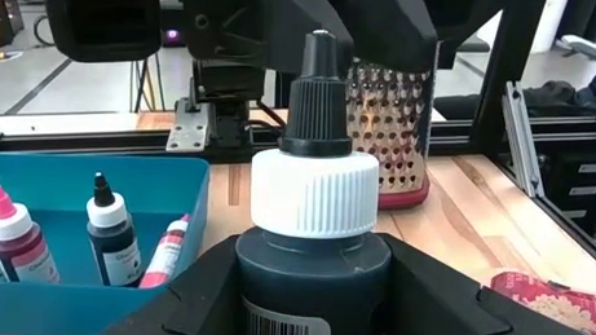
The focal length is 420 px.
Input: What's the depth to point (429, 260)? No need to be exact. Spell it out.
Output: eighty-nine millimetres
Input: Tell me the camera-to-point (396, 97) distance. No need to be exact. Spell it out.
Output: four hundred twenty-six millimetres
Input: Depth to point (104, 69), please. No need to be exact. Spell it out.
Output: three thousand four hundred ninety-three millimetres
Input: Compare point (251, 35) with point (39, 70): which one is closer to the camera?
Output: point (251, 35)
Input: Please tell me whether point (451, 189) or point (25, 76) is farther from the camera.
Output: point (25, 76)
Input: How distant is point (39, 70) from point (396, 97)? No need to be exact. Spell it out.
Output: three thousand eight hundred thirty millimetres
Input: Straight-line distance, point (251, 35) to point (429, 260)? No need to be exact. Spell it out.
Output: ninety-three millimetres
